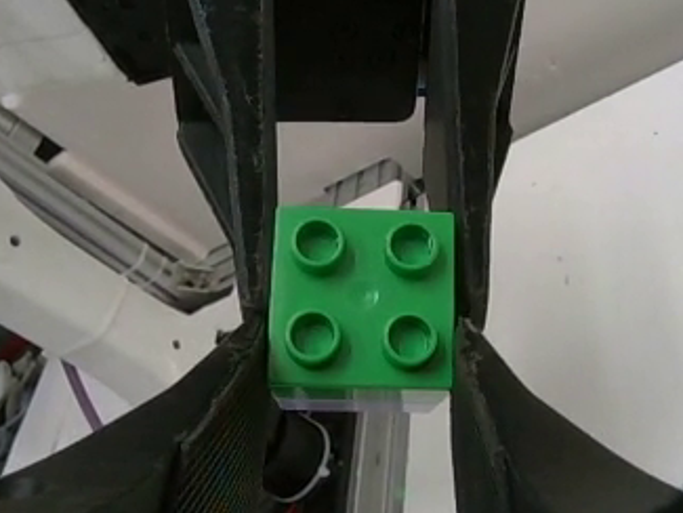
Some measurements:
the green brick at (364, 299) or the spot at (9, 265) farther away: spot at (9, 265)
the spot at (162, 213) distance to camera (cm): 95.5
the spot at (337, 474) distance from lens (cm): 63.2
